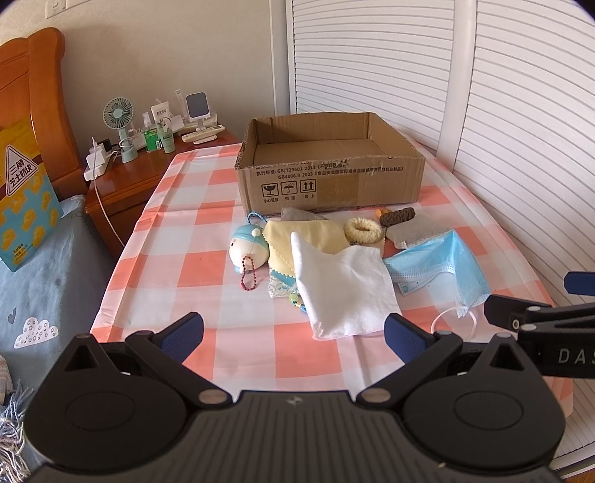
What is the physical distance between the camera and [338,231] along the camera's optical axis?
1.037 feet

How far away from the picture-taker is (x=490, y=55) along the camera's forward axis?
30.6 centimetres

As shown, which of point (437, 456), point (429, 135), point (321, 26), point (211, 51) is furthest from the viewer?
point (211, 51)

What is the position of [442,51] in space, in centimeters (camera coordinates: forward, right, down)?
(41.7, 31.4, -42.5)

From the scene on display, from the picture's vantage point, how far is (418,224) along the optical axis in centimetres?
28.9

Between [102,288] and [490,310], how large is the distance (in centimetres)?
72.8

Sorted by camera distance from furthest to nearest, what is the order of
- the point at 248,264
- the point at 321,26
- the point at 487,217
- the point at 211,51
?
the point at 211,51
the point at 321,26
the point at 487,217
the point at 248,264

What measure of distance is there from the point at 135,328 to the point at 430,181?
0.488m

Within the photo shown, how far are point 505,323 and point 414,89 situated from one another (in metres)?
0.622

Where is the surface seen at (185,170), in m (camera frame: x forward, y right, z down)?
(0.506, -0.218, -0.158)

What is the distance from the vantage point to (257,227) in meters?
0.295

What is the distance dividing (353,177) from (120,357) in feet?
1.073

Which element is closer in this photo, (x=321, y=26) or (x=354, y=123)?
(x=354, y=123)

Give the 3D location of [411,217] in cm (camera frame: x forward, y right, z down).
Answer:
(33.3, 14.8, -4.1)

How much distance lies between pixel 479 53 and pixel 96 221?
0.950 meters

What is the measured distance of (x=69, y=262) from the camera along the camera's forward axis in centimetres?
45.8

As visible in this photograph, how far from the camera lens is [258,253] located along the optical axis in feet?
0.940

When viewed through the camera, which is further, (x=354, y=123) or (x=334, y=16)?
(x=334, y=16)

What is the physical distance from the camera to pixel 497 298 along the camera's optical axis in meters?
0.128

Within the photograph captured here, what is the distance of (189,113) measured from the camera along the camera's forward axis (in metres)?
0.729

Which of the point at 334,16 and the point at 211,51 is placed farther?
the point at 211,51

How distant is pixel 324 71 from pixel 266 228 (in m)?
0.785

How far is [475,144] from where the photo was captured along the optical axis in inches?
17.05
